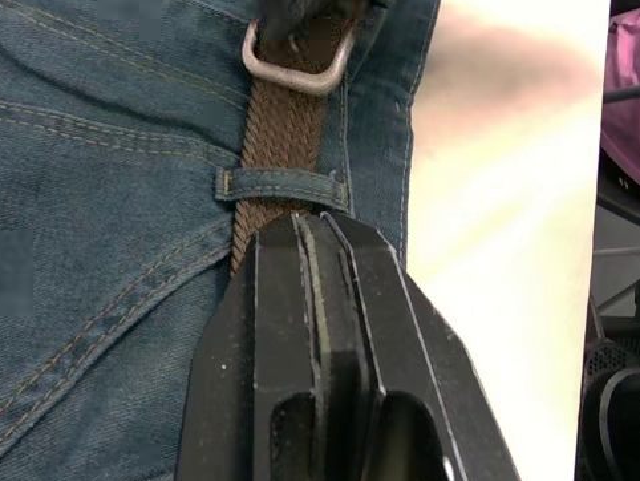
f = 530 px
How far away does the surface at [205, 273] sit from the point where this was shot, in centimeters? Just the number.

16.9

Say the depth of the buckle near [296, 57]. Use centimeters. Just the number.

19.6

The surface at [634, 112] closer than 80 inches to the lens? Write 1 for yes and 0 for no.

1

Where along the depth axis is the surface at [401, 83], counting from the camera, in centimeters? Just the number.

25.5

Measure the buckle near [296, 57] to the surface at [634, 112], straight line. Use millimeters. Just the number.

864

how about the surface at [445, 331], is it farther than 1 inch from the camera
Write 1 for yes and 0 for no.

1

